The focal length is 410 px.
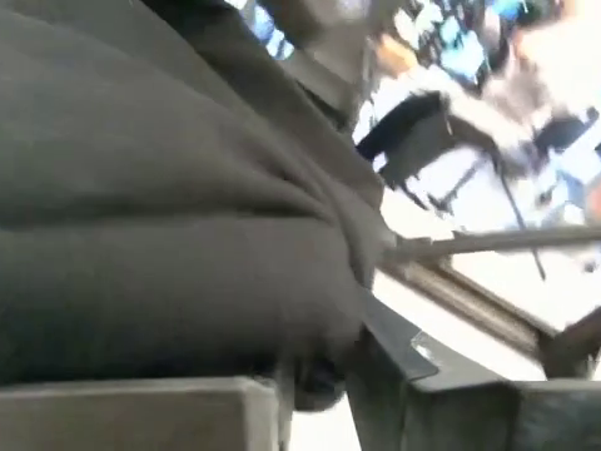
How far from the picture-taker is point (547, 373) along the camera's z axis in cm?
43.5

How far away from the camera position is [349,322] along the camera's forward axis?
0.07 meters

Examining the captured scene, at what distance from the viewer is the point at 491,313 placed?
46.2cm

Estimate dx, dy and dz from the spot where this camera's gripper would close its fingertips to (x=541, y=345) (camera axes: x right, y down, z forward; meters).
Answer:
(0.257, 0.109, 0.340)

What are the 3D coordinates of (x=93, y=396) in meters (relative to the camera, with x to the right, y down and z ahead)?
(-0.018, 0.015, 0.034)

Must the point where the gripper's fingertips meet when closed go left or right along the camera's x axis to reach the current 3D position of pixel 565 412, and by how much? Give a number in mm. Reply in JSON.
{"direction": "right", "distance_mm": 19}

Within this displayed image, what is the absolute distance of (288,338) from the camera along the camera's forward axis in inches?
2.45

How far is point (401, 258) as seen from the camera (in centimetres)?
43.4

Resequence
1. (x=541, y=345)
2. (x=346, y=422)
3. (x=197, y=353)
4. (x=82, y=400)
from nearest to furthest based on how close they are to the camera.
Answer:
(x=82, y=400)
(x=197, y=353)
(x=346, y=422)
(x=541, y=345)

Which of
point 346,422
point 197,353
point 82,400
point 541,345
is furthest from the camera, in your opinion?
point 541,345

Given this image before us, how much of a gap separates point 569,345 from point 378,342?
1.485 ft

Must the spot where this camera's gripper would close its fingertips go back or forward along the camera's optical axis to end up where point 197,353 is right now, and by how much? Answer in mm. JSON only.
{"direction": "back", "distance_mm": 55}

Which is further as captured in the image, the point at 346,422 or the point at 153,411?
the point at 346,422

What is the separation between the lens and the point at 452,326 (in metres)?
0.43

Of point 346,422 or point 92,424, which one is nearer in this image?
point 92,424

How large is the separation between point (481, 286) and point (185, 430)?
494mm

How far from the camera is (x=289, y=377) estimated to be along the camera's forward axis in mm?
68

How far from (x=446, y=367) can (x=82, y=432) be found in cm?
5.0

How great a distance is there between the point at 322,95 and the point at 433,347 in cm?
31.4

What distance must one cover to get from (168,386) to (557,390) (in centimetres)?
3.4

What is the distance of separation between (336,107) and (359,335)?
308 millimetres

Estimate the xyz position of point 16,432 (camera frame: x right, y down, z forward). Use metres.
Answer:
(-0.026, 0.019, 0.035)

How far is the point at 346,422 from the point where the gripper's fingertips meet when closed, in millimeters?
217

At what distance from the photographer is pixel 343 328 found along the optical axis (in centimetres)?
7.0

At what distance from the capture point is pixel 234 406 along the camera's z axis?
0.114 ft

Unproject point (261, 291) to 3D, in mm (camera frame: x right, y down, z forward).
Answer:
(-6, 10, 60)

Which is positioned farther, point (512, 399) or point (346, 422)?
point (346, 422)
